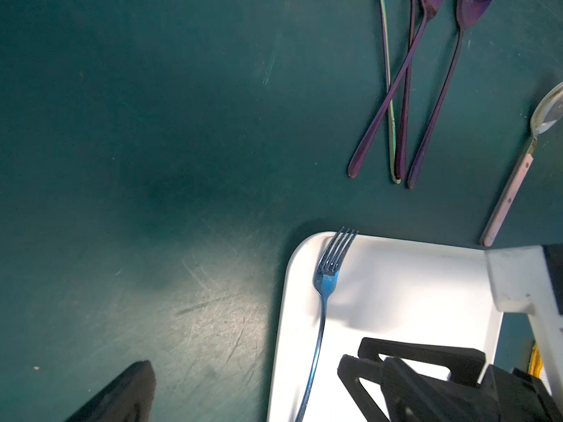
### the spot at pixel x=497, y=262 vs the spot at pixel x=295, y=283, which is further away
the spot at pixel x=295, y=283

### How far away from the viewer does the spot at pixel x=345, y=135 sit?
approximately 205 millimeters

### Estimate the distance from the camera to the spot at pixel x=448, y=309.
approximately 284 millimeters

### Depth of the spot at pixel x=463, y=298 from the viewer?
approximately 294 millimeters

### Between the spot at pixel x=58, y=21 and the spot at pixel x=486, y=158, which is nearer the lens?
the spot at pixel x=58, y=21

### how far apart the spot at pixel x=58, y=21 and the spot at pixel x=486, y=158
approximately 394 millimeters

